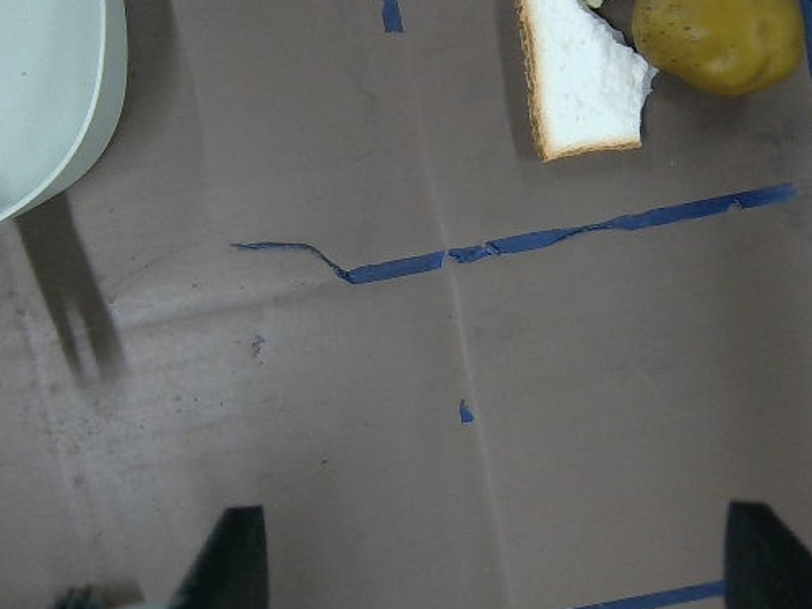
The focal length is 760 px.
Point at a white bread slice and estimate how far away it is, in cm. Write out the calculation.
Position in the image: (587, 80)
Edge pixels: (525, 63), (633, 50)
Apparent size = sqrt((633 - 525)**2 + (63 - 50)**2) = 109 px
True size ~ 6.1 cm
Depth = focal length * true size / apparent size = 760 * 6.1 / 109 = 42.5 cm
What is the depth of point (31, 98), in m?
0.436
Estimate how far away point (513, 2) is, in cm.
43.3
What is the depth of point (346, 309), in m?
0.453
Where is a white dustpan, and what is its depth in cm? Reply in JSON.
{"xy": [20, 23], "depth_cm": 43.1}
